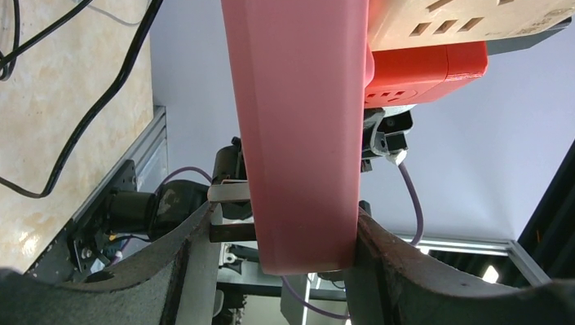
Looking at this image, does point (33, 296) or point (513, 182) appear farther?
point (513, 182)

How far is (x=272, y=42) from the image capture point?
0.089m

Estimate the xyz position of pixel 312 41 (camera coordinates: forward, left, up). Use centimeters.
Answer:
(9.0, -0.6, 3.1)

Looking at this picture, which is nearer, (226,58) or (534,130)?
(226,58)

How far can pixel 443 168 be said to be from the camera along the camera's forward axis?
851 mm

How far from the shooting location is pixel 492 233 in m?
0.958

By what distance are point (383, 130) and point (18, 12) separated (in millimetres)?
343

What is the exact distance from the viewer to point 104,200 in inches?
19.09

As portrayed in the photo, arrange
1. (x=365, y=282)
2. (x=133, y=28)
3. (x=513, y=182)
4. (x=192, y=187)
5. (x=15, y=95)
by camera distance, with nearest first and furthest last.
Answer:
(x=365, y=282) < (x=15, y=95) < (x=192, y=187) < (x=133, y=28) < (x=513, y=182)

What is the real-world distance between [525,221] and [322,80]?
3.502ft

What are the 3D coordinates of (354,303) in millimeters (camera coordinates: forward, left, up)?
(120, -23, -48)

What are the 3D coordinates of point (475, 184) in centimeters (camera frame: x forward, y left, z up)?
(87.7, -46.7, -5.4)

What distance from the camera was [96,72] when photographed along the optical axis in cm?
44.6

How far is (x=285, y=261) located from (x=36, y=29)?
346 mm

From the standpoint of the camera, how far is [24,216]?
33.2 cm

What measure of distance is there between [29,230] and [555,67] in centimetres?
94.3

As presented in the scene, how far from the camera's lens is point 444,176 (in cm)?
86.4

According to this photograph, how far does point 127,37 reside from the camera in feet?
1.739

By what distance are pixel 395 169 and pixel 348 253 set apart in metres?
0.765

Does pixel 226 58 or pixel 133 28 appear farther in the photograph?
pixel 226 58

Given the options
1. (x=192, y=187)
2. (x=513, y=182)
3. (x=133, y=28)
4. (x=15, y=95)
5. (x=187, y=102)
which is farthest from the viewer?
(x=513, y=182)

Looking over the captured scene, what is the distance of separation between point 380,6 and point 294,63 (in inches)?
1.12

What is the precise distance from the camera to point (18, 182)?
31.6 centimetres
